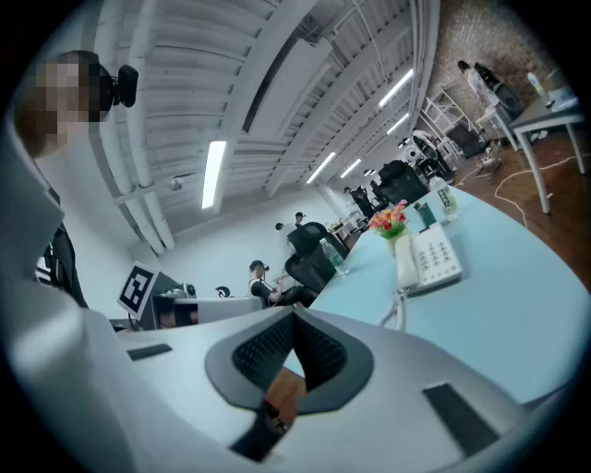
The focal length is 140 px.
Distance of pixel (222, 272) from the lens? 2426 mm
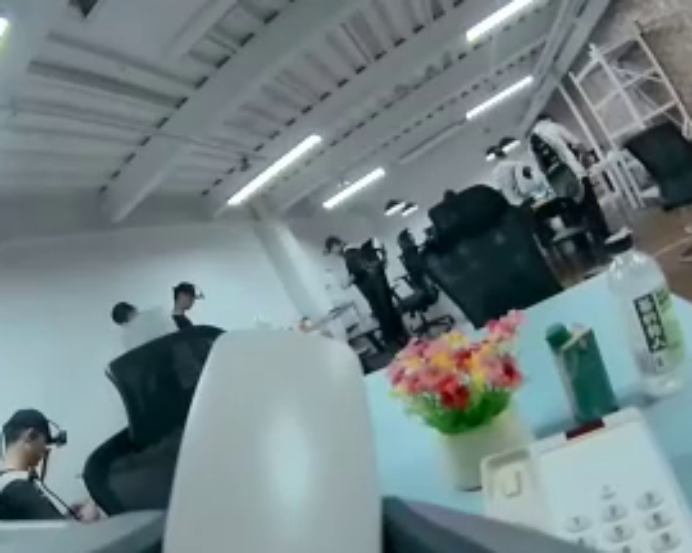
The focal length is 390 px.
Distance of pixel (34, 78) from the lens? 1763 mm
